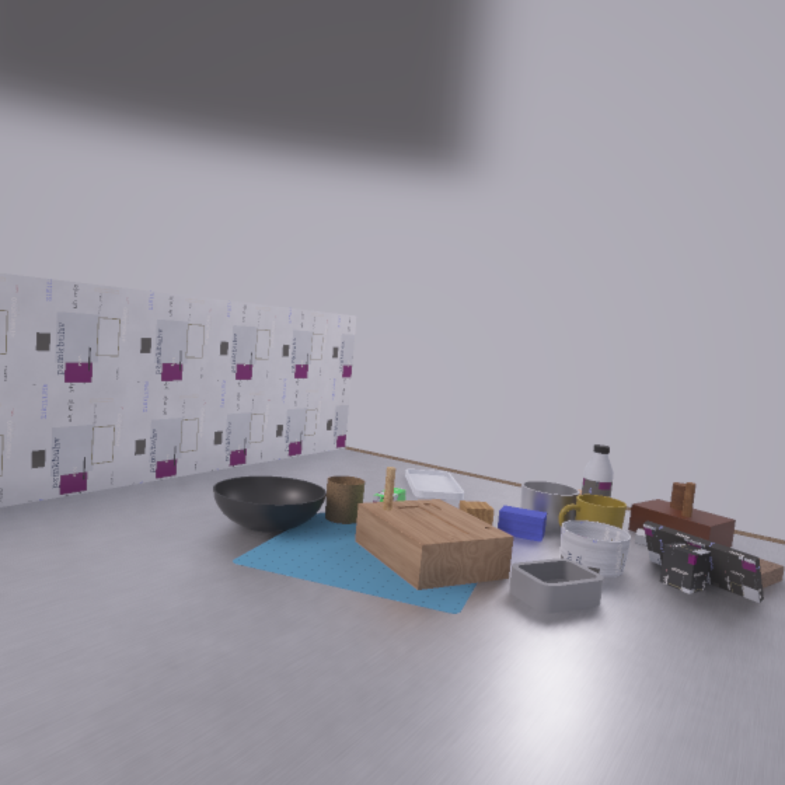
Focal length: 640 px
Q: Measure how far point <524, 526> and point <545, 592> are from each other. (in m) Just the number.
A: 0.311
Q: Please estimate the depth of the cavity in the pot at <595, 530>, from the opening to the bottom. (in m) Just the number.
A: 0.051
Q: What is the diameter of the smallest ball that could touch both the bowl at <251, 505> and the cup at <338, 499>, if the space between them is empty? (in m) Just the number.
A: 0.013
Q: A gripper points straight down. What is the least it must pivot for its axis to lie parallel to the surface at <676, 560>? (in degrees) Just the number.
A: 0
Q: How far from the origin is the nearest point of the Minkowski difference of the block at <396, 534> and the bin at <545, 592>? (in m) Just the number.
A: 0.028
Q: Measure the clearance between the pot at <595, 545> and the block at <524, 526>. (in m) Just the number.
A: 0.062
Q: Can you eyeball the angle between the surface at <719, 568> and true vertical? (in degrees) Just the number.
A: 26
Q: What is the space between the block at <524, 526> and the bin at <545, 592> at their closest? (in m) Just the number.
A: 0.187
